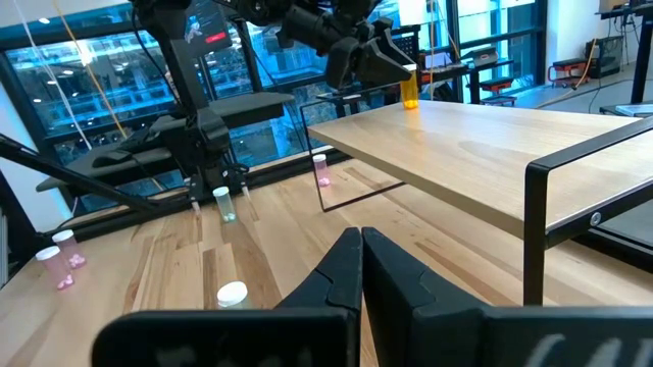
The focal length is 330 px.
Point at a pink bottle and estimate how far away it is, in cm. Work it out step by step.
Location: (51, 256)
Edge pixels: (44, 249), (70, 285)
Span in pixels = sqrt((70 - 44)**2 + (285 - 249)**2) = 44 px
Physical span ~ 6.5 cm
Depth = focal length * physical span / span in pixels = 330 * 6.5 / 44 = 48.8 cm
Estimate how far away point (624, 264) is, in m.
0.323
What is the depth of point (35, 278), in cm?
52.9
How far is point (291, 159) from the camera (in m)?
0.829
